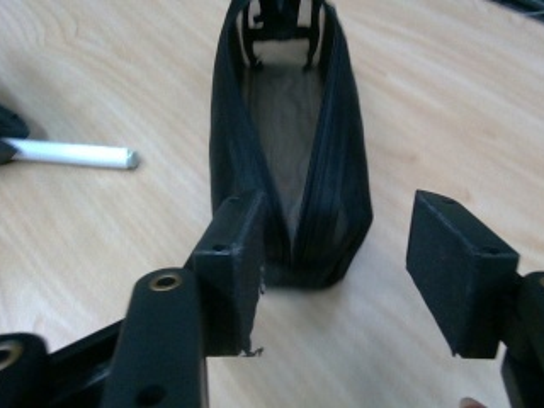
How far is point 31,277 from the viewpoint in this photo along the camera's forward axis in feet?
0.65

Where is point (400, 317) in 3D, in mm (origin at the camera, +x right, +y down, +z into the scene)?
(64, 56, 178)

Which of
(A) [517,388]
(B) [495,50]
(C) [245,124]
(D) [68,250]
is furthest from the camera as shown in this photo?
(B) [495,50]

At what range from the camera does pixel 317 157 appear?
0.485 ft

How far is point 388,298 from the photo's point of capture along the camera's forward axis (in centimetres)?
18.4

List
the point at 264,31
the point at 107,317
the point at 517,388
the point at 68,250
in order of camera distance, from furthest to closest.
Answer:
the point at 264,31 > the point at 68,250 > the point at 107,317 > the point at 517,388

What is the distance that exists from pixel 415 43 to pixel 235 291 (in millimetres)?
329

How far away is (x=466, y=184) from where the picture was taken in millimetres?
226

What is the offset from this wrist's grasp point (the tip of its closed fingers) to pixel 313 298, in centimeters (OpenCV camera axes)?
(0.4, 4.1, 7.4)

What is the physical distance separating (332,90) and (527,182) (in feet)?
0.51

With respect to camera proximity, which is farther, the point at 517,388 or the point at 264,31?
the point at 264,31

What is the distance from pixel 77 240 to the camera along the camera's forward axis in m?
0.21

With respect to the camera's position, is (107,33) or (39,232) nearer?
(39,232)

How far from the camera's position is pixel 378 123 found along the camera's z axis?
0.26m

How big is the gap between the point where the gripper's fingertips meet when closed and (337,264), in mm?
58

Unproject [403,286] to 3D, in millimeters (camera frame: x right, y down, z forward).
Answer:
(69, 43, 187)

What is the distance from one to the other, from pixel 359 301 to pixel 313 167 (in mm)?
79

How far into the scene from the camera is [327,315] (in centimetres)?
18.0

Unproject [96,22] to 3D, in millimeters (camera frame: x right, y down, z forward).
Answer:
(-159, -165, 347)

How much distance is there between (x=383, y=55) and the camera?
31.4cm

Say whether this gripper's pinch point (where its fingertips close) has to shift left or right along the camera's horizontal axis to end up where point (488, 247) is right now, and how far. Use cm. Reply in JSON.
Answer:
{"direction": "right", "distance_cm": 2.6}

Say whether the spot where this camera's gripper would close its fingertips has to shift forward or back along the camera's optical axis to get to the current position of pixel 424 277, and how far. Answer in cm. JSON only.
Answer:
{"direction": "back", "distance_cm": 1.8}

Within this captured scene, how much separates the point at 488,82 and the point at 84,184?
310 mm

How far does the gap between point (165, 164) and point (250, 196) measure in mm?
155

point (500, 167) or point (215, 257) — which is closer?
point (215, 257)

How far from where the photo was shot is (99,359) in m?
0.07

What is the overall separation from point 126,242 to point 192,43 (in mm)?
199
